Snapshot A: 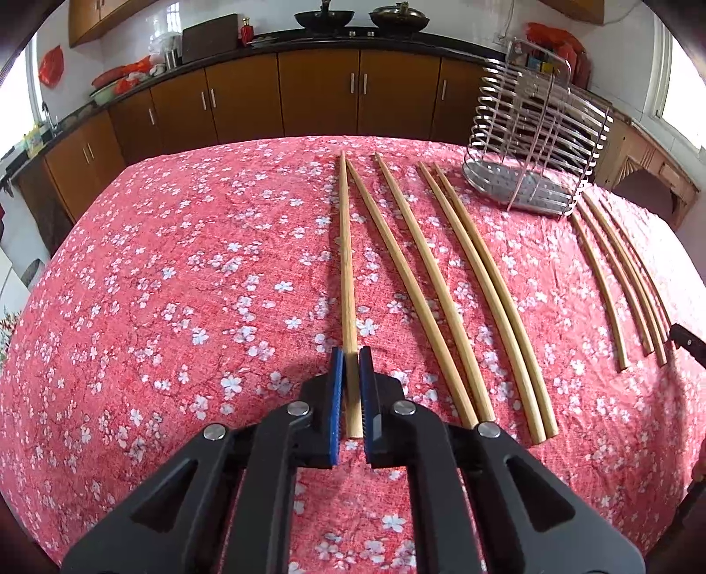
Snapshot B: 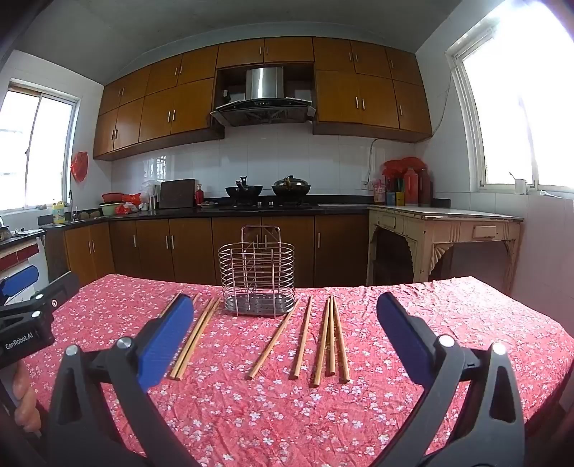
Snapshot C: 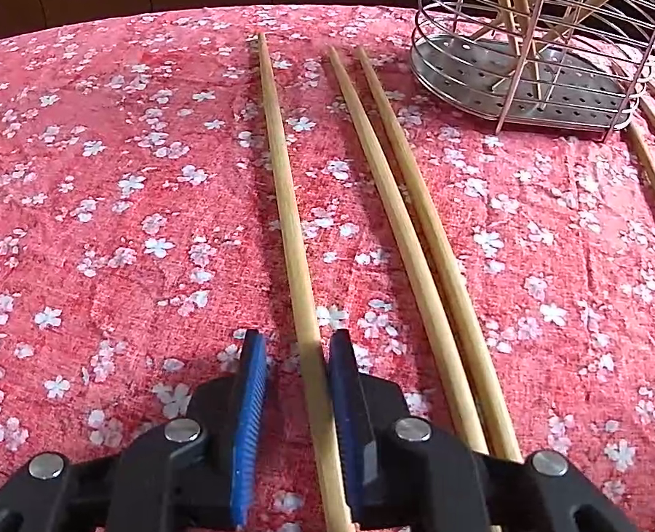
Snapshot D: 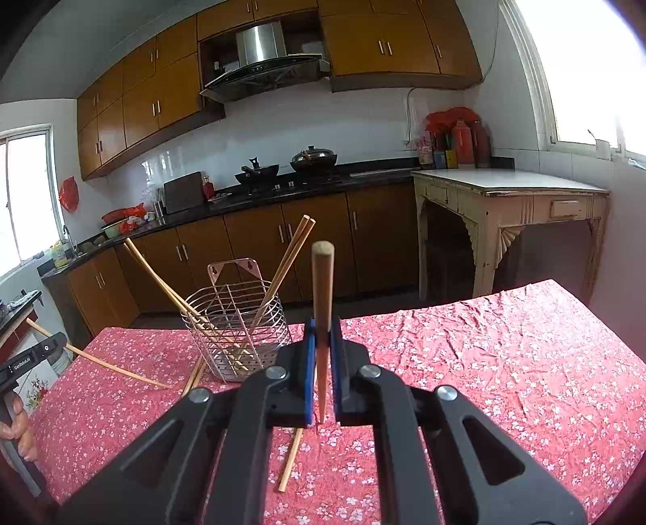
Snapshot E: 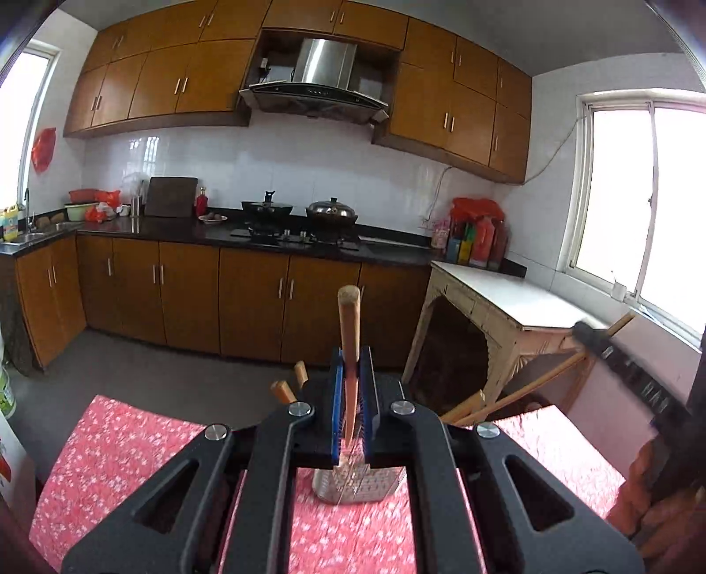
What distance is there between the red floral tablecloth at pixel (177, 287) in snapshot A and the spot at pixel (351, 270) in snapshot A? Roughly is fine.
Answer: I get 117mm.
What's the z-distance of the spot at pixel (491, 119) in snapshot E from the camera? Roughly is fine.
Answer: Looks like 1441mm.
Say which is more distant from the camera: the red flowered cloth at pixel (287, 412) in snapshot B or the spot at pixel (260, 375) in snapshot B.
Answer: The farther one is the spot at pixel (260, 375) in snapshot B.
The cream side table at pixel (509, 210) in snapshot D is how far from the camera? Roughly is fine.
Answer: Roughly 560mm.
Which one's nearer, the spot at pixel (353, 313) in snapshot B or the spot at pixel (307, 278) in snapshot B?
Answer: The spot at pixel (353, 313) in snapshot B is nearer.
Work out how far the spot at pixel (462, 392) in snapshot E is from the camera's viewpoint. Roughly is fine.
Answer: Close to 1312mm.
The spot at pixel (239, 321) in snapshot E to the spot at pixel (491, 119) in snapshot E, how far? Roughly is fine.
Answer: approx 2099mm
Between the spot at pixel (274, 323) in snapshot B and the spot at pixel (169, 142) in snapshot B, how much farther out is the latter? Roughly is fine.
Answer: 1482mm.
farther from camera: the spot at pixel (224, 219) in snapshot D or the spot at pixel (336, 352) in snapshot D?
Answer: Looks like the spot at pixel (224, 219) in snapshot D.
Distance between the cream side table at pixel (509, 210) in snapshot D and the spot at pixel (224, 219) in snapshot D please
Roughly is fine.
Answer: They're about 1446mm apart.
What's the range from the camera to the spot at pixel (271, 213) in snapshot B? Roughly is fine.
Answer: 1550mm, roughly.
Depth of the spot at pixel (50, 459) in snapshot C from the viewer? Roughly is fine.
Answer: About 61mm from the camera.
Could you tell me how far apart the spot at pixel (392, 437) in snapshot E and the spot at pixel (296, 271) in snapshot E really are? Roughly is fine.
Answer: It comes to 1363mm.
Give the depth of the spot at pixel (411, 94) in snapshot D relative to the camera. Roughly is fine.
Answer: Somewhere near 1554mm.
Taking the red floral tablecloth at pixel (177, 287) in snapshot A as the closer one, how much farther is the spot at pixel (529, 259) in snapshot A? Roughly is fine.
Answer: Around 26mm, I think.
